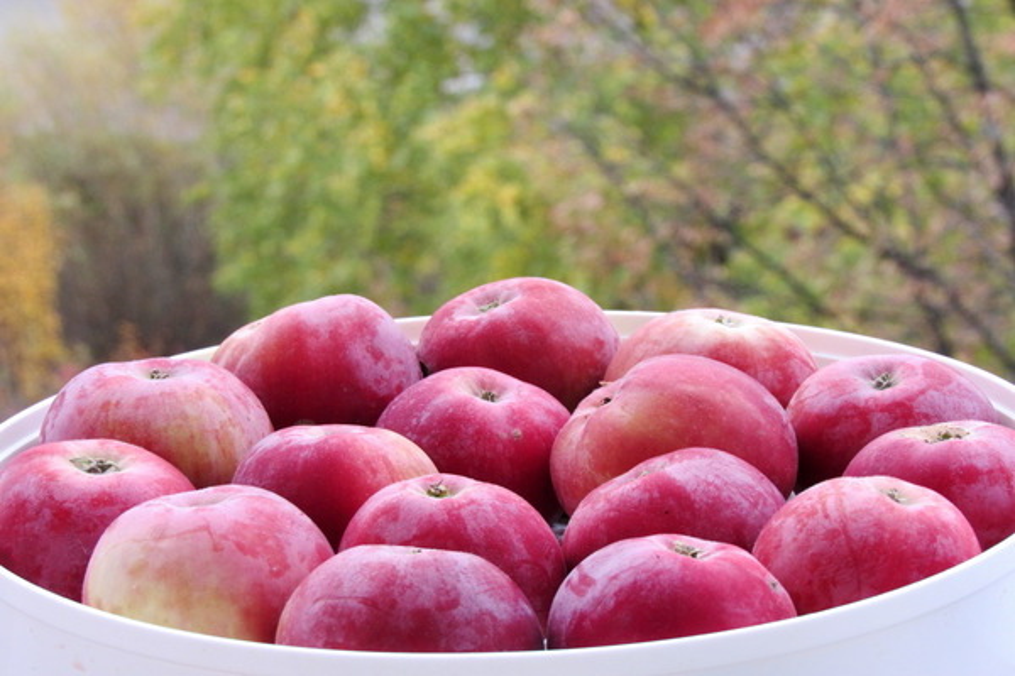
Prompt: What's the depth to the spot at 205,382? Reply in plain English.
Response: Maybe 74.6 centimetres.

Prompt: How much distance lies between the pink apple at 408,605 and the spot at 313,482, point to point? Reply in plain English.
Response: Around 11.6 centimetres.

Prompt: Next, the distance between the spot at 858,556 and the spot at 205,382. Reply in plain English.
Response: About 26.1 centimetres.

Prompt: From where this photo was taken, how far away is the pink apple at 408,605? Reply in plain English.
Response: It's roughly 57.4 centimetres from the lens.

Prompt: The spot at 858,556 is how far from the camera? Reply in plain English.
Response: It's 61.0 centimetres away.

Prompt: Where along the depth axis is the spot at 313,482, counting from the camera? Reply in plain English.
Response: Roughly 68.0 centimetres from the viewpoint.

Prompt: Give me the depth of the spot at 850,531. Reply in plain English.
Response: Approximately 61.4 centimetres.

